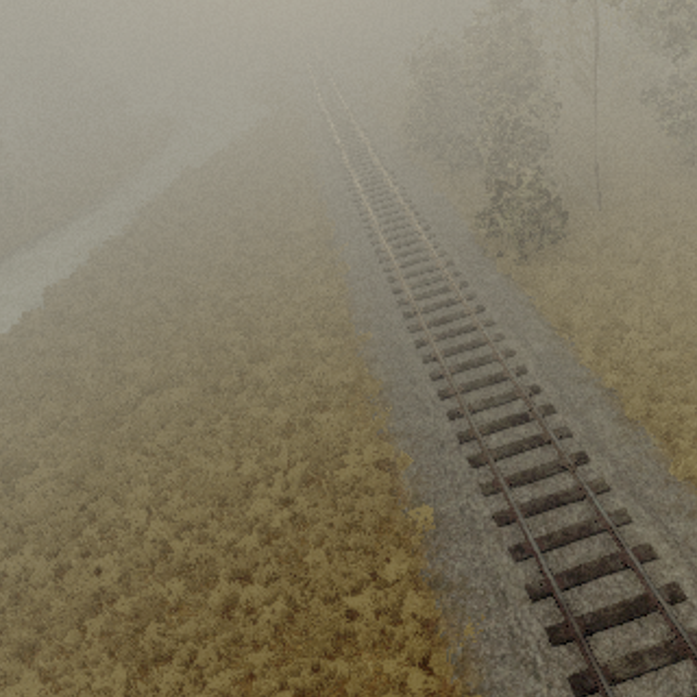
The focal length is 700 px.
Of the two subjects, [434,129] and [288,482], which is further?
[434,129]

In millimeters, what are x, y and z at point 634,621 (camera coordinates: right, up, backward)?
(4899, -4677, -11185)

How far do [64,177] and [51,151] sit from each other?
602cm

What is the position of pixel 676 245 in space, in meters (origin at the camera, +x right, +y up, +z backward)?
(11.50, 3.61, -23.18)

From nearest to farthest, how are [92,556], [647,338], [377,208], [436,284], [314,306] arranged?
[92,556] → [647,338] → [436,284] → [314,306] → [377,208]

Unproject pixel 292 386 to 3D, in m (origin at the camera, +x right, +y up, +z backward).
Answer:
(-1.58, -1.21, -21.77)

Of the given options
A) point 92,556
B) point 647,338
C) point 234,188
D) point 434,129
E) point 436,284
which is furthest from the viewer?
point 234,188

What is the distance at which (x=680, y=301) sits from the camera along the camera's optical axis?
19.9m

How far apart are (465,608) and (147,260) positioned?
25.8 metres

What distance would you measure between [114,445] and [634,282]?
16.8 metres

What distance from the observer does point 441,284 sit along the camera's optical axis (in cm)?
2409

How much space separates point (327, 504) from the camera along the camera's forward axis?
16.7 metres

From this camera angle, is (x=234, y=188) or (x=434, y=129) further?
(x=234, y=188)

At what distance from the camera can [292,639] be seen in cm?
1382

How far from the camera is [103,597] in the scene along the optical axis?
16432mm

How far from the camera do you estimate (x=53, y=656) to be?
1546 cm

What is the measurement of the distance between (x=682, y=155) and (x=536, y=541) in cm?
2305

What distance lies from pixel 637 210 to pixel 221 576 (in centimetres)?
1933

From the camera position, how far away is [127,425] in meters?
22.2

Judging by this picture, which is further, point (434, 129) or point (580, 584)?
point (434, 129)
